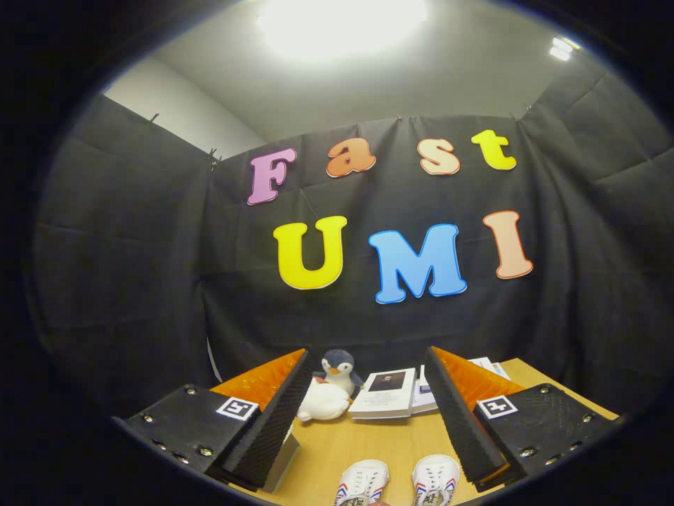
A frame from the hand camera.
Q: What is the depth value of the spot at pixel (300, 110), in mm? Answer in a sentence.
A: The z-distance from the camera to the spot at pixel (300, 110) is 2024 millimeters.
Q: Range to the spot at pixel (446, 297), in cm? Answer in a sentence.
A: From the lens, the spot at pixel (446, 297) is about 75.4 centimeters away.
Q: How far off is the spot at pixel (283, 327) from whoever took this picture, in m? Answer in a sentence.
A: In this image, the depth of the spot at pixel (283, 327) is roughly 0.925 meters.
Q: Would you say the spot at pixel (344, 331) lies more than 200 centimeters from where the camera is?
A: Nope.
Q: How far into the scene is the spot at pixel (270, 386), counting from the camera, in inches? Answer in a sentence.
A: The estimated depth of the spot at pixel (270, 386) from the camera is 3.7 inches.
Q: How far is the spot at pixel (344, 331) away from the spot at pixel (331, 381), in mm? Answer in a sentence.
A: The segment joining the spot at pixel (344, 331) and the spot at pixel (331, 381) has a length of 277 millimeters.
